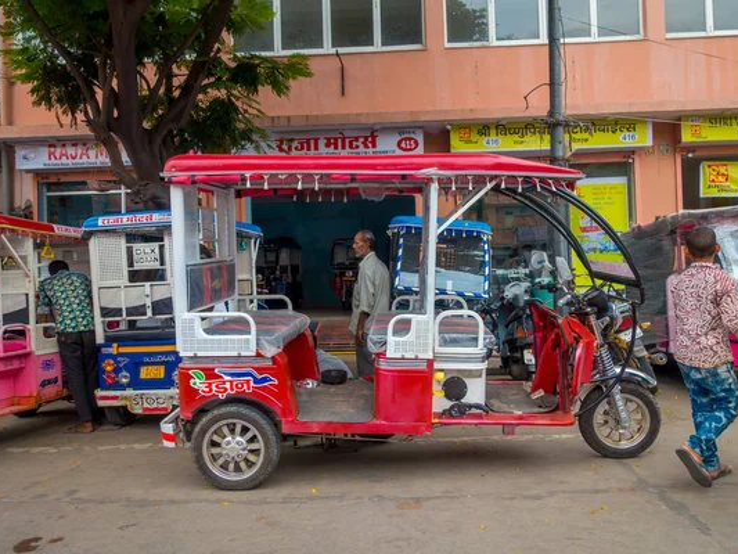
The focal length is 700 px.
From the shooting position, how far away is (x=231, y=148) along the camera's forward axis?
988 centimetres

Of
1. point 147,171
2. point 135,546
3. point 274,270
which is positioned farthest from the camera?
point 274,270

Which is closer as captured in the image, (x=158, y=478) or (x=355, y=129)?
(x=158, y=478)

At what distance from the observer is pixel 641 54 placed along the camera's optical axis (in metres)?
12.3

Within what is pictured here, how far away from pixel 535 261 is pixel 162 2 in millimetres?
5412

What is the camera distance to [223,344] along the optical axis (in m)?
5.04

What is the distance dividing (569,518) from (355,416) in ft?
5.37

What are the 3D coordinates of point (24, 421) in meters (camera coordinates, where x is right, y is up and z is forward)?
(-3.82, -1.60, 7.89)

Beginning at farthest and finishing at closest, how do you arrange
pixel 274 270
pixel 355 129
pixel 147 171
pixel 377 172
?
pixel 274 270
pixel 355 129
pixel 147 171
pixel 377 172

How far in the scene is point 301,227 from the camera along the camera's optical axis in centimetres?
1750

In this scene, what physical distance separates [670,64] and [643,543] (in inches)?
413

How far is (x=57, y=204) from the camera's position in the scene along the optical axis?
1308 centimetres

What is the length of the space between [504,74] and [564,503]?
9.32 m

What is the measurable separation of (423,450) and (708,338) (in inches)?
100.0

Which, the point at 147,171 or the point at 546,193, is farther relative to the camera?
the point at 147,171

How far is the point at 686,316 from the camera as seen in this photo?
474 cm

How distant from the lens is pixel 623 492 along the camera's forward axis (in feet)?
15.8

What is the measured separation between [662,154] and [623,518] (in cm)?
960

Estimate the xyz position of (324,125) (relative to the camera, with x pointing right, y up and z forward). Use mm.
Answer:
(-755, 2588, 12028)

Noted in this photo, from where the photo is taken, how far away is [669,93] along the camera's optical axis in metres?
12.2

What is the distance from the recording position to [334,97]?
41.1 ft

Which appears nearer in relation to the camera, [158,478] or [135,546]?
[135,546]

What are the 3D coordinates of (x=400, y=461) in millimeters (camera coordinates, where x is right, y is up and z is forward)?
(261, -1511, 5746)
